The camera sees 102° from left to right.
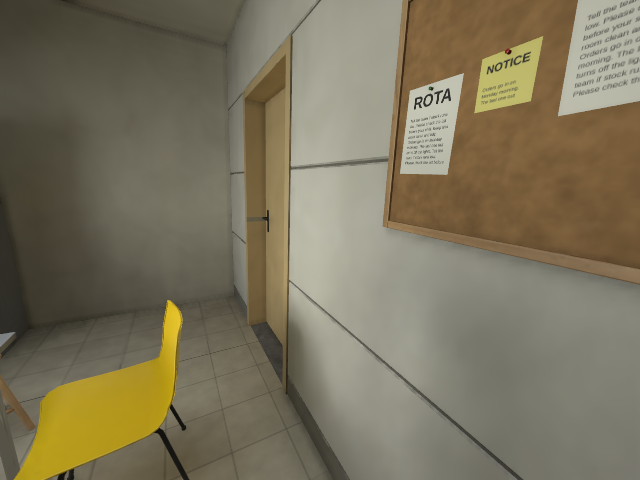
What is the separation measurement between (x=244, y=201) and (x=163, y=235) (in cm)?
101.5

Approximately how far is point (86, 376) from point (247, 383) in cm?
112.3

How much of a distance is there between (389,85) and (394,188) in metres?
0.304

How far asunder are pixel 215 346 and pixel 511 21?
8.148 ft

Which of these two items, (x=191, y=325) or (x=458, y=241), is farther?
(x=191, y=325)

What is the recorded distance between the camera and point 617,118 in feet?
1.216

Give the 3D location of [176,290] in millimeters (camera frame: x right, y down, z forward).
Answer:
(-1576, 555, 2866)

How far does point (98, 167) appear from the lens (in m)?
2.347

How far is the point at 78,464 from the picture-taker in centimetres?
82.1

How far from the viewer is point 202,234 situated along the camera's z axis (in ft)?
9.451

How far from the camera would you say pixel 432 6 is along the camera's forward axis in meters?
0.609

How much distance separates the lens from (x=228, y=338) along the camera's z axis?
7.609 ft

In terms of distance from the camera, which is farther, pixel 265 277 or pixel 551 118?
pixel 265 277

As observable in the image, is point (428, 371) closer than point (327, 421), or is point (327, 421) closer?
point (428, 371)

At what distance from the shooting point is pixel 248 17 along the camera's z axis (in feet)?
6.297

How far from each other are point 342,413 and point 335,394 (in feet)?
0.249

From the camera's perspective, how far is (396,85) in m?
0.709

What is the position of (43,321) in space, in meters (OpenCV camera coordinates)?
(-2.516, 0.742, 2.375)

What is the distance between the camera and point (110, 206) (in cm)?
244.3

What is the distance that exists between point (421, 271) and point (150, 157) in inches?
109.22

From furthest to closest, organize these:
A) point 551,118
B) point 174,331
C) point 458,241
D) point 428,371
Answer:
point 174,331, point 428,371, point 458,241, point 551,118

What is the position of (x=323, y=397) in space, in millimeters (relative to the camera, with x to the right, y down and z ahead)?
(17, 767, 1271)

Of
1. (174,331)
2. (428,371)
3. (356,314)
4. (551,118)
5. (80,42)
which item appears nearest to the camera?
(551,118)
